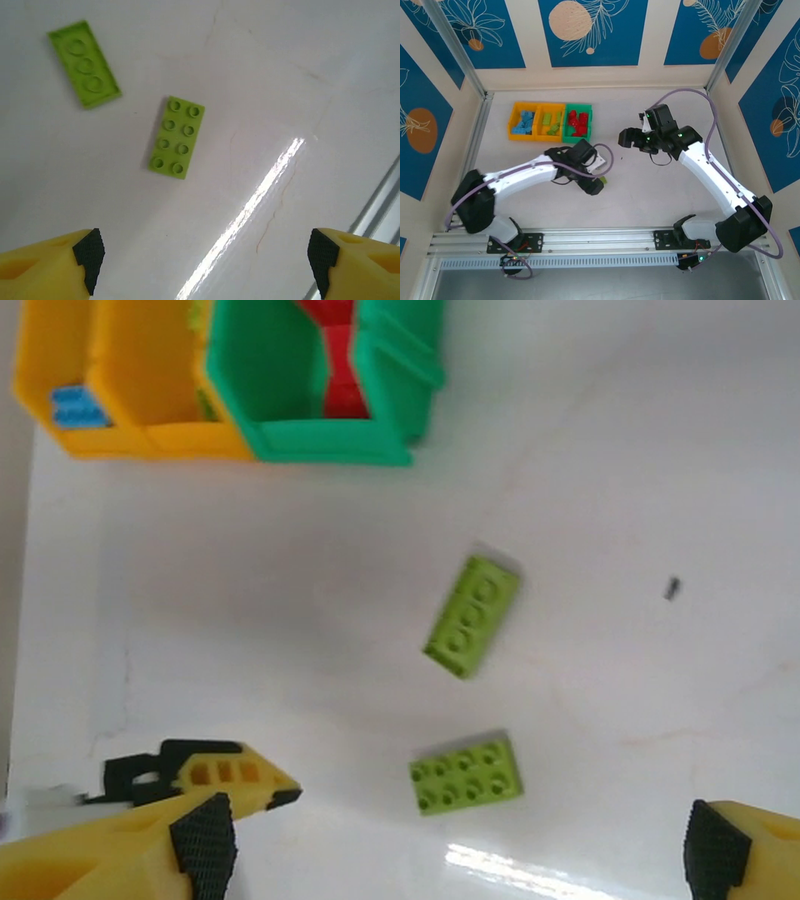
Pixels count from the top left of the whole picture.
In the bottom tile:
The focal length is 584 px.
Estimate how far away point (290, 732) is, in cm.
40.1
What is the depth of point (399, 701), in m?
0.356
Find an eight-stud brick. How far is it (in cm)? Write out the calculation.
Position in the image: (467, 776)
Edges: (457, 751), (473, 806)
Size in pixels = sqrt((473 - 457)**2 + (806 - 751)**2) = 57 px
Actual size ~ 3.0 cm
Distance from the camera = focal length * actual size / size in pixels = 584 * 3.0 / 57 = 30.7 cm
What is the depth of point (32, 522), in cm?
59.5
